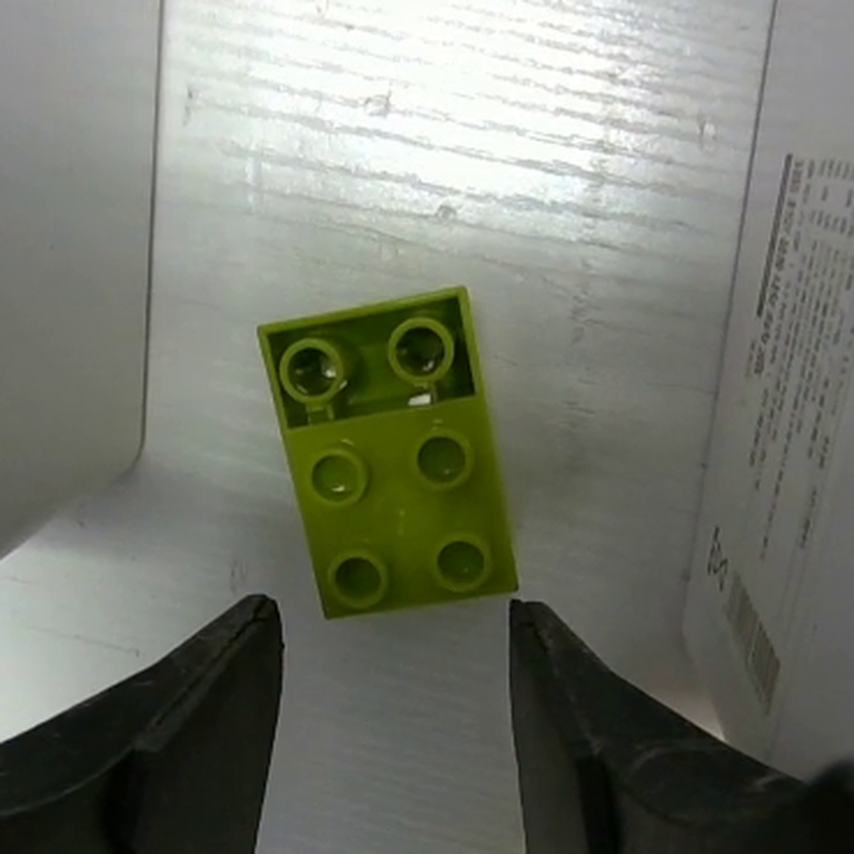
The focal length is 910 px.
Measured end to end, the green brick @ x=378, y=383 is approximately 5 centimetres.
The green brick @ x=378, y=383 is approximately 3 centimetres in width.
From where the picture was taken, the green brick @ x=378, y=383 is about 14 centimetres away.
